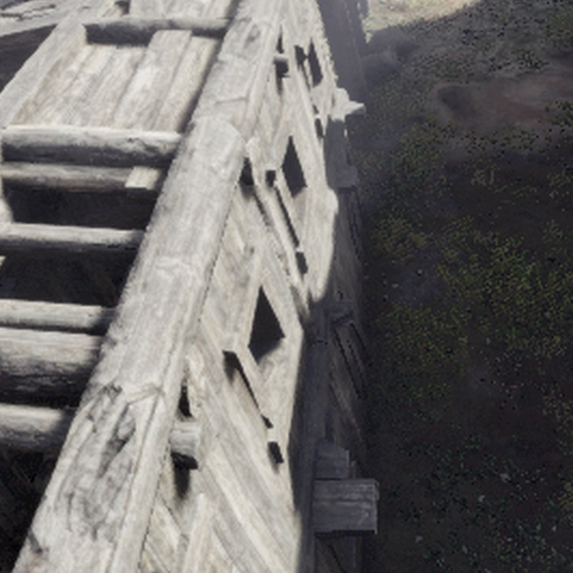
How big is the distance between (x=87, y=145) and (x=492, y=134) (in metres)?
10.1

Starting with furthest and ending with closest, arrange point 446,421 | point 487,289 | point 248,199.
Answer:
1. point 487,289
2. point 446,421
3. point 248,199

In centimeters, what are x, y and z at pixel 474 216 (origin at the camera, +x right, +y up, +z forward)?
(343, 134, 1254)

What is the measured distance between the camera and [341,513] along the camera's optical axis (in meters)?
6.54

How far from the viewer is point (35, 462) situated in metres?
10.2

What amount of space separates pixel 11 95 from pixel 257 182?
2677mm

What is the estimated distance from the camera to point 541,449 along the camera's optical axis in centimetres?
936

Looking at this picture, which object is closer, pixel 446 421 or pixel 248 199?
pixel 248 199

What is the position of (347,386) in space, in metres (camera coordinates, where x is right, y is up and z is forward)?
(0.76, -1.13, 9.05)

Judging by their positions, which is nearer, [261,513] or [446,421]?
[261,513]

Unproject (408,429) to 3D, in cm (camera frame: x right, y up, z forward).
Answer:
(162, -177, 981)

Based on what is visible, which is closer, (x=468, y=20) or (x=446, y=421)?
(x=446, y=421)

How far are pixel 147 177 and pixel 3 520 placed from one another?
9.65ft

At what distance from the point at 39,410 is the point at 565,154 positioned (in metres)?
11.5

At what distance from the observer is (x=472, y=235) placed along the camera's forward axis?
474 inches

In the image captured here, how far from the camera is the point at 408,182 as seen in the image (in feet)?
43.4

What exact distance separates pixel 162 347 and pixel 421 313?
7290mm

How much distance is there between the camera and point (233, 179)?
5569mm

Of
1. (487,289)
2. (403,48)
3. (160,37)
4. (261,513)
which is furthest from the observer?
(403,48)

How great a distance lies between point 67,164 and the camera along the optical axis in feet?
20.1

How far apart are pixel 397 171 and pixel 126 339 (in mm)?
10297

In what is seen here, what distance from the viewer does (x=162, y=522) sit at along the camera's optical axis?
4.16 metres

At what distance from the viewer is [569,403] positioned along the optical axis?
31.3 feet
